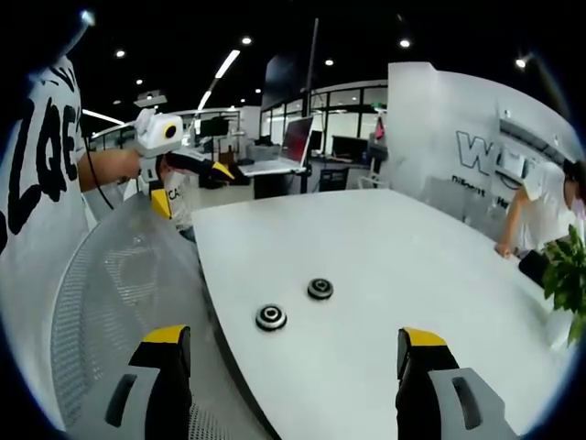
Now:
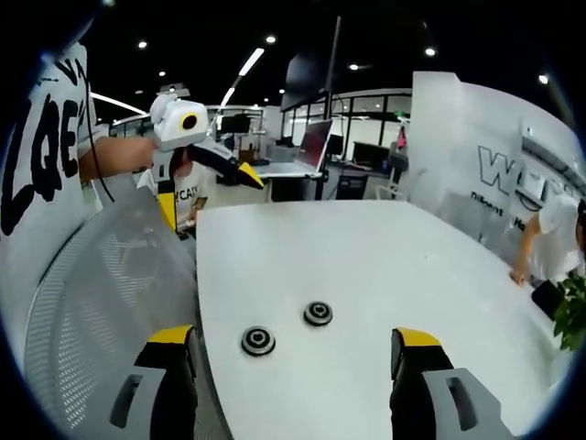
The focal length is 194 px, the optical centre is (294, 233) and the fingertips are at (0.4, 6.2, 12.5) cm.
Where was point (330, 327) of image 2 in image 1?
[333, 300]
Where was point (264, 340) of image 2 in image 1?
[276, 315]
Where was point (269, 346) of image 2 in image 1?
[282, 320]
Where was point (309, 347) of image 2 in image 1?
[317, 320]
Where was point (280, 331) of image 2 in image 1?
[289, 306]
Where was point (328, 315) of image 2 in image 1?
[329, 289]
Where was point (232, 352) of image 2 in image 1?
[248, 328]
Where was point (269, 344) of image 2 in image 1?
[281, 319]
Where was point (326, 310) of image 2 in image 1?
[327, 285]
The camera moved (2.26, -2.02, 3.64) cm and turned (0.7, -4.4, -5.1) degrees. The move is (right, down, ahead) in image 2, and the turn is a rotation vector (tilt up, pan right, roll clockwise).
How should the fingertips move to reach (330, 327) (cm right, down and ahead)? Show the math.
Match in image 1: (333, 300)
Lens distortion: too large to triangulate
Depth by eye ≈ 26.0 cm
Right of the camera ≈ 5.4 cm
Down from the camera ≈ 14.0 cm
Offset = (right, down, depth) - fingertips = (5.4, 14.0, 26.0) - (0.4, 6.2, 12.5) = (5.0, 7.8, 13.5) cm
Would the fingertips close on that exact spot? no
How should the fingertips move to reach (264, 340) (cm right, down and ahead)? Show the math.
Match in image 1: (276, 315)
Lens distortion: too large to triangulate
Depth by eye ≈ 21.7 cm
Right of the camera ≈ -3.9 cm
Down from the camera ≈ 13.6 cm
Offset = (right, down, depth) - fingertips = (-3.9, 13.6, 21.7) - (0.4, 6.2, 12.5) = (-4.3, 7.4, 9.2) cm
Would the fingertips close on that exact spot? no
